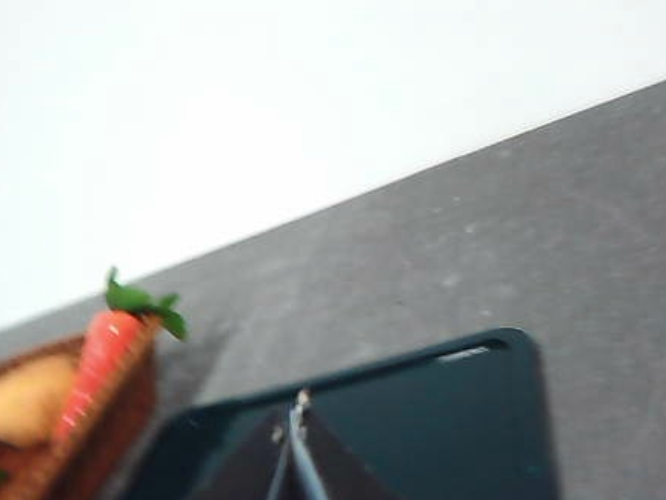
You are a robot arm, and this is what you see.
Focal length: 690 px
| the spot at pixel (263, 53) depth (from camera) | 71.7 centimetres |
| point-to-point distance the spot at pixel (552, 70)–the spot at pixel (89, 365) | 50.3 centimetres |
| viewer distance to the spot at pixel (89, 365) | 47.8 centimetres |
